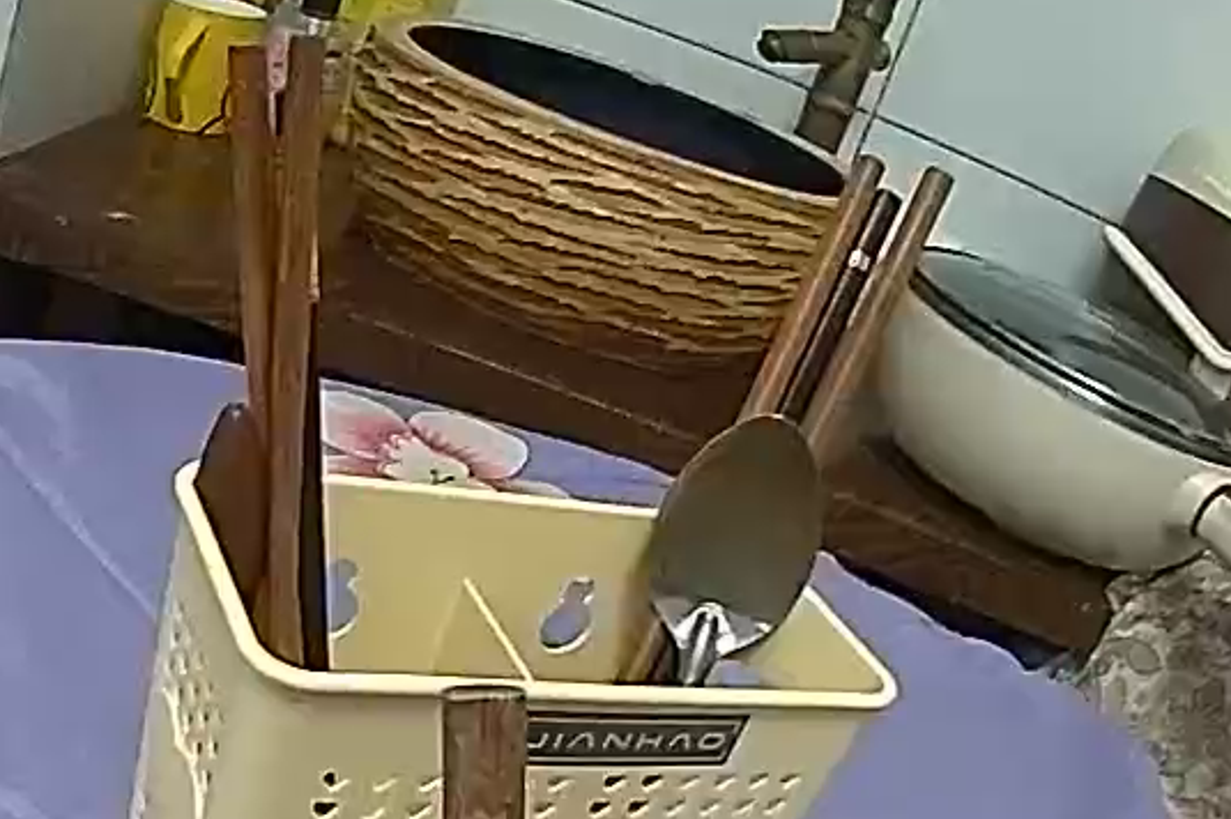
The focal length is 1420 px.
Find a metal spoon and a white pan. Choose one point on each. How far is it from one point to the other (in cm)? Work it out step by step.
Metal spoon: at (735, 527), depth ~ 31.3 cm
White pan: at (1107, 445), depth ~ 78.8 cm
Difference in the image plane ~ 33.0 cm
Depth difference = 78.8 - 31.3 = 47.5 cm
Total distance = sqrt(difference in the image plane**2 + depth difference**2) = sqrt(33.0**2 + 47.5**2) = 57.8 cm
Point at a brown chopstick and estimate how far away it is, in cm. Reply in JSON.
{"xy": [479, 725], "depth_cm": 12.0}
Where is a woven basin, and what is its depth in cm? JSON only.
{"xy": [620, 217], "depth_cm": 81.8}
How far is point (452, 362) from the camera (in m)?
0.83
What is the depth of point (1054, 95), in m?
1.13
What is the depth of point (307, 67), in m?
0.24
